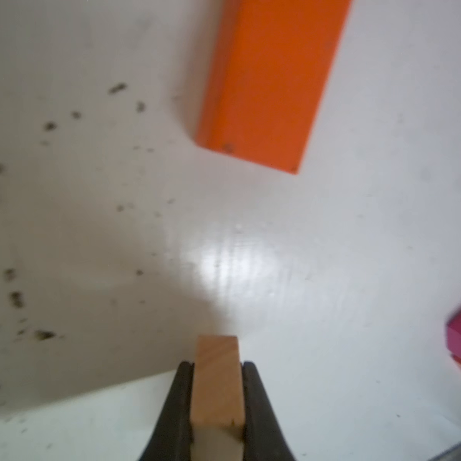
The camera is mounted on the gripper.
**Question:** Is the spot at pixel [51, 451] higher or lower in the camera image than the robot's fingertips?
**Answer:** lower

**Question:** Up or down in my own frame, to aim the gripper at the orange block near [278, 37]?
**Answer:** up

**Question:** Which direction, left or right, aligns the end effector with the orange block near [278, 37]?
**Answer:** right

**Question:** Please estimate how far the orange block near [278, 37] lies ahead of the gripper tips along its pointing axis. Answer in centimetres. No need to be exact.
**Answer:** 1 centimetre

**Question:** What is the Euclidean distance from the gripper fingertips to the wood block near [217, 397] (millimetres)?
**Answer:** 28 millimetres

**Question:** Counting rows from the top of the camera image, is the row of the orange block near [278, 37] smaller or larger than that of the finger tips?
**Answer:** smaller

